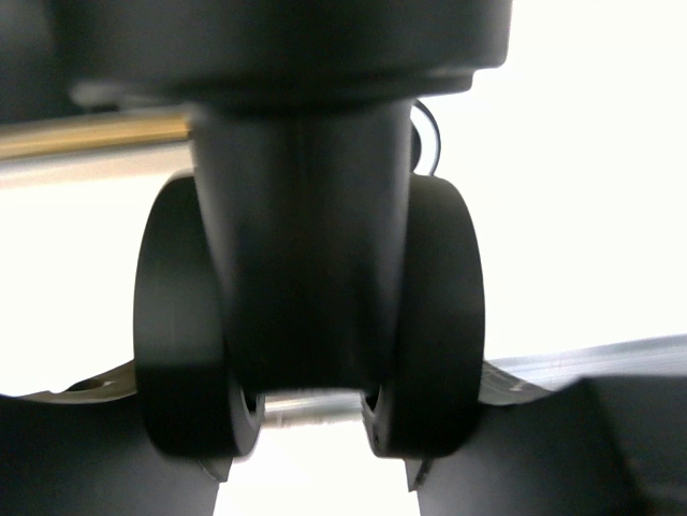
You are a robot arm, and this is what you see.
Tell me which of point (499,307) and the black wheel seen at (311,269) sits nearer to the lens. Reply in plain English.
The black wheel seen at (311,269).

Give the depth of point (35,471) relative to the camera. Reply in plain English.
Point (35,471) sits about 0.049m away.

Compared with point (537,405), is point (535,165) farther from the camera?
Yes

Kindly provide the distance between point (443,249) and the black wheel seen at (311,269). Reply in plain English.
My estimate is 0.026m.

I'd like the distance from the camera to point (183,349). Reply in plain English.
It's 0.069m away.

